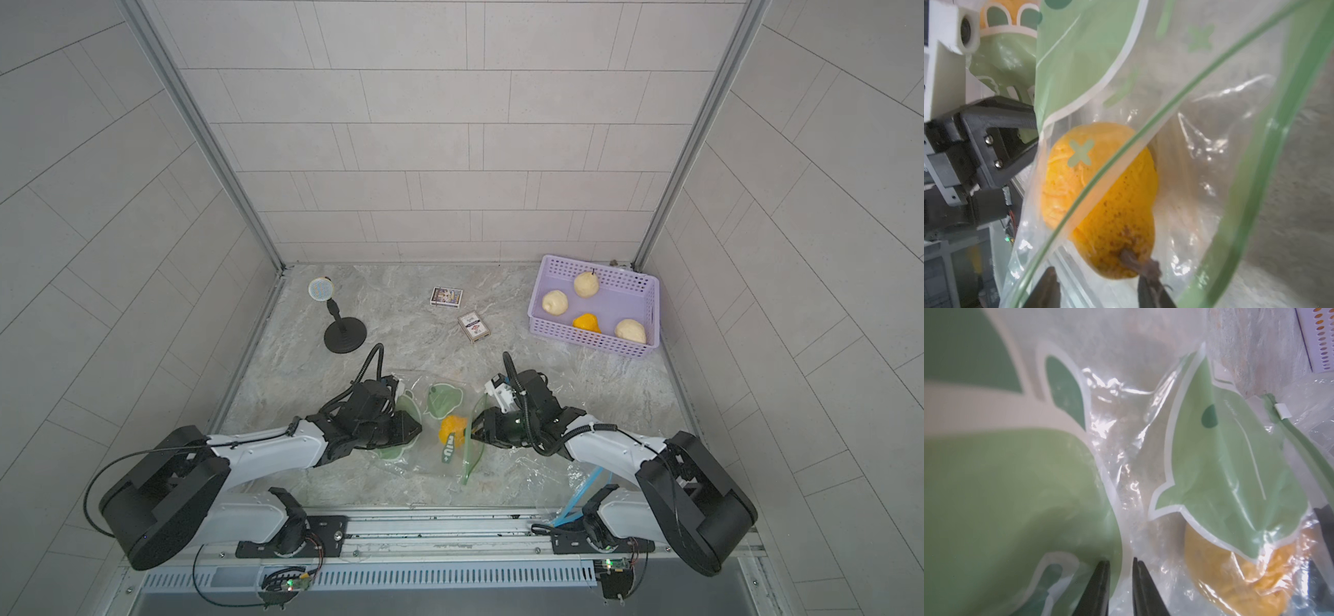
What's the camera depth reading for the spot at pixel 1234,221? In millimetres, please.
Answer: 110 millimeters.
Let me know the depth of the spot at pixel 1060,223. In millimetres, please.
Answer: 94 millimeters.
Estimate, in the real 3D scene, the distance from the spot at pixel 1056,47 to the spot at pixel 1038,98. In millimetres, please.
Answer: 31 millimeters.
Find the distance between the spot at pixel 1038,98 and the camera. In millimetres, please.
Answer: 126 millimeters.
Which of the spot at pixel 942,143 or the spot at pixel 1026,57 is the shorter distance from the camera?
Answer: The spot at pixel 942,143.
Camera distance of the spot at pixel 1323,276? In millimetres, please.
Answer: 91 millimeters.
